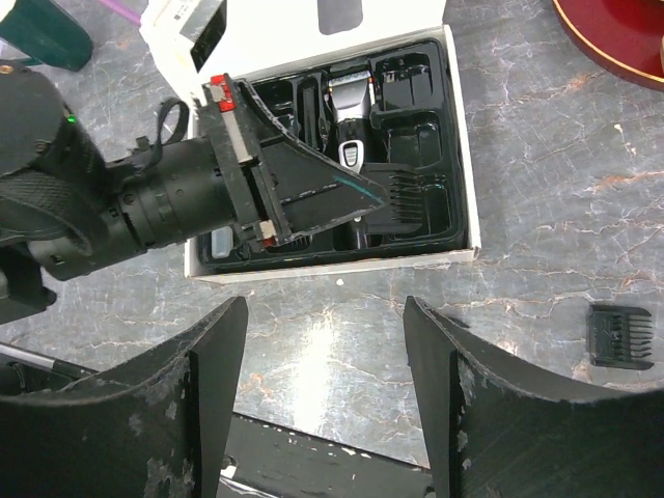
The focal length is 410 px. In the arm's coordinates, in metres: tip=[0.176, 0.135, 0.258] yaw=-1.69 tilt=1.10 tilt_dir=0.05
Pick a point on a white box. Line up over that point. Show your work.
White box: pixel (254, 51)
Where the gripper would land: (412, 323)
Gap right in the image ≈ -0.131 m
Gap up in the image ≈ 0.267 m
Image right, in the arm's axes = (cos(yaw), sin(yaw)) = (cos(-1.69), sin(-1.69)) = (-0.119, -0.993)
Image up, in the arm's axes = (-sin(yaw), cos(yaw)) = (0.993, -0.119)
Move = gap right · image right + gap up · image up = -0.131 · (-0.119, -0.993) + 0.267 · (0.993, -0.119) = (0.281, 0.098) m
Goal = tip + move = (0.176, 0.135) + (0.281, 0.098) = (0.457, 0.233) m
Distance to move = √(0.281² + 0.098²) = 0.298 m
Lined up before moving (within 0.02 m)? 0.298 ≥ 0.02, so no
